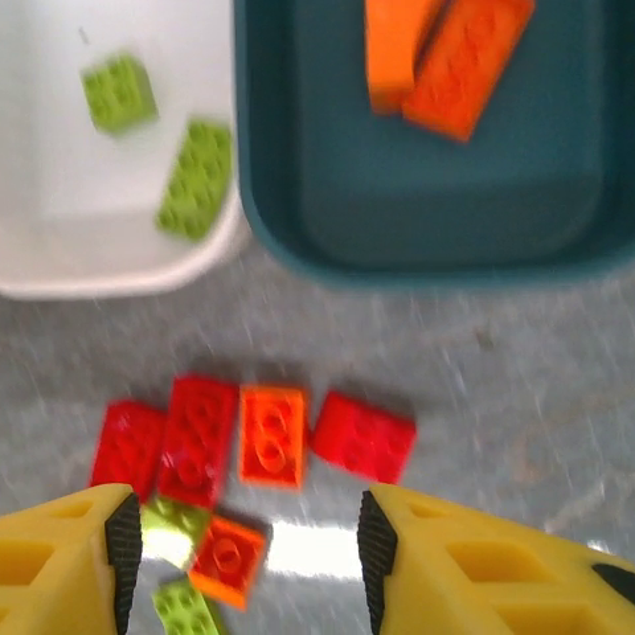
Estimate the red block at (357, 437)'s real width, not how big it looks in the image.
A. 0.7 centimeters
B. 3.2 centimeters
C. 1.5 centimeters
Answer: B
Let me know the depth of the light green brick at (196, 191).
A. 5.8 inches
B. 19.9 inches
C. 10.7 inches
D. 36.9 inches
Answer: C
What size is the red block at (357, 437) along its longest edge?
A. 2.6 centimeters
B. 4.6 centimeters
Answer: B
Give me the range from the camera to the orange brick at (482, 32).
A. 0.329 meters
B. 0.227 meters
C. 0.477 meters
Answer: B
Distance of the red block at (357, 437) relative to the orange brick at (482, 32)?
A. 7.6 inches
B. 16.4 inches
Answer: A
